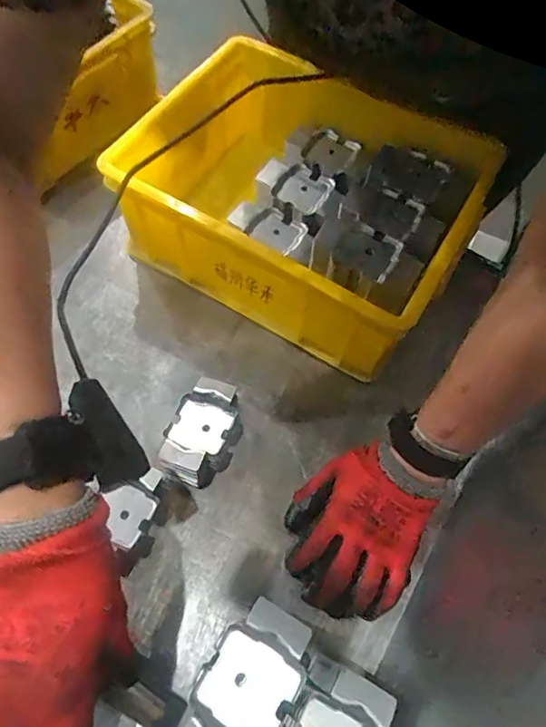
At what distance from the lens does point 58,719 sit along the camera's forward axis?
24.9cm

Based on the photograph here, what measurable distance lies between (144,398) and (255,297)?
0.152m

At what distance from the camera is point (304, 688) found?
30.1 centimetres

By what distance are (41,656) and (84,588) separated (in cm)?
3.4

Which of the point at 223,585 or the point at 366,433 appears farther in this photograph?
the point at 366,433

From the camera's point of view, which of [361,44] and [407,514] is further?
[361,44]

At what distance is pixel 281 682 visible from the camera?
15.99 inches

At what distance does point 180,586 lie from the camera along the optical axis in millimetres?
435

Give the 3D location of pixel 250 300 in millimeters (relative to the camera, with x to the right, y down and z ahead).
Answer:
(-23, -66, 534)

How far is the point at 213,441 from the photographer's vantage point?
1.512 ft

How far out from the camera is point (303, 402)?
0.523 metres

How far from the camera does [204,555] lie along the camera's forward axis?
0.449 meters

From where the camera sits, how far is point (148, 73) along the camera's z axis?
655mm

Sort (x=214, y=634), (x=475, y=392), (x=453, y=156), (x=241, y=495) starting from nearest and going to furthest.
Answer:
(x=475, y=392) → (x=214, y=634) → (x=241, y=495) → (x=453, y=156)

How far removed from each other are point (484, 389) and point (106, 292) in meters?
0.398

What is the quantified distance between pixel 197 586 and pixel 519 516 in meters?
0.265

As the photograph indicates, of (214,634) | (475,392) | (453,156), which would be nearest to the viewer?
(475,392)

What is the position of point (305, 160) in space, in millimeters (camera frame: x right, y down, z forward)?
(37, -232, 583)

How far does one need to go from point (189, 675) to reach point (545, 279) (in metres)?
0.390

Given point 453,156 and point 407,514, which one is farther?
point 453,156

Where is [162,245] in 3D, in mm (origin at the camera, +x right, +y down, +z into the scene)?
(-116, -125, 538)

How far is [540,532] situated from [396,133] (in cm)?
45.8

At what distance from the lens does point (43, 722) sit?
246mm
